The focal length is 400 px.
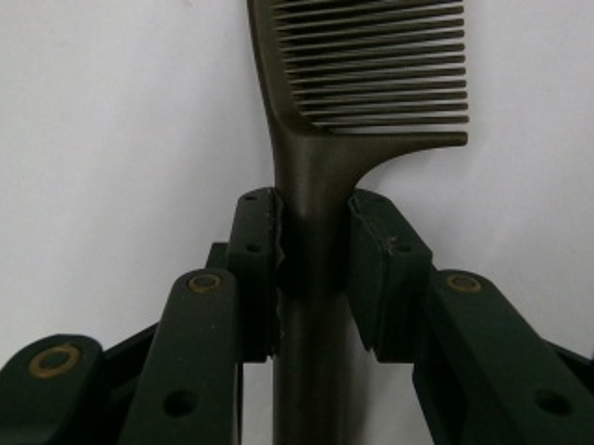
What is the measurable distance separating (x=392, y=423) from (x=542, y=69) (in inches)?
3.68

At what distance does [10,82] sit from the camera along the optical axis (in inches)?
4.75

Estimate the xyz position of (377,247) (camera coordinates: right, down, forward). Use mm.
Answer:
(15, 5, 74)

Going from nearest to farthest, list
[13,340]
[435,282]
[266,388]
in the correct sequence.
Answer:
[435,282]
[266,388]
[13,340]

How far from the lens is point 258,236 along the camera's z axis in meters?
0.079

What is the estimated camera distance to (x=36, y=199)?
0.124 meters

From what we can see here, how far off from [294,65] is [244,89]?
0.021 metres

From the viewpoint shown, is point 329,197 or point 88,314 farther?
point 88,314

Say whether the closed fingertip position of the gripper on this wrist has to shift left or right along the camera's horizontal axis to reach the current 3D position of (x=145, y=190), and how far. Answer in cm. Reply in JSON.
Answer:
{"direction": "left", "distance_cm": 5.0}

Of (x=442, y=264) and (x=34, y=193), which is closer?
(x=442, y=264)

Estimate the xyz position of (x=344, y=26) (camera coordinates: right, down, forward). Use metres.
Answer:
(0.010, -0.042, 0.086)

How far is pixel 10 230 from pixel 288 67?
108 millimetres

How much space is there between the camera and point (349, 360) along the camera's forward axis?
0.320ft

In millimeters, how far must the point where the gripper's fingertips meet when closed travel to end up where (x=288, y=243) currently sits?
22

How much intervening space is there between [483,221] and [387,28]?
0.049 m

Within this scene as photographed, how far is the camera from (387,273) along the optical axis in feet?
0.238

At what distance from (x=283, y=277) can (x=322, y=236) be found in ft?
0.045

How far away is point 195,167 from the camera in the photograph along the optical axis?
11.1 centimetres

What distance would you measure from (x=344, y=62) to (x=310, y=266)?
0.045 metres

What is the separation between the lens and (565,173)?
0.093 meters

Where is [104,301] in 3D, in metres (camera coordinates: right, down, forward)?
(-0.060, 0.025, 0.122)

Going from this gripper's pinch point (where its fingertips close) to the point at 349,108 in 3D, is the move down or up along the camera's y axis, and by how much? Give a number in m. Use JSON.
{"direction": "up", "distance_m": 0.031}

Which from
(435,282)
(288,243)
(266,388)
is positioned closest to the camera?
(435,282)

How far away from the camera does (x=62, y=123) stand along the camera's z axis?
4.65 inches

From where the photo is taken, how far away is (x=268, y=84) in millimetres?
90

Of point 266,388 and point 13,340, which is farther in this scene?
point 13,340

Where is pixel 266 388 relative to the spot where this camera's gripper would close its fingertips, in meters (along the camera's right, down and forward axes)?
(-0.015, 0.041, 0.001)
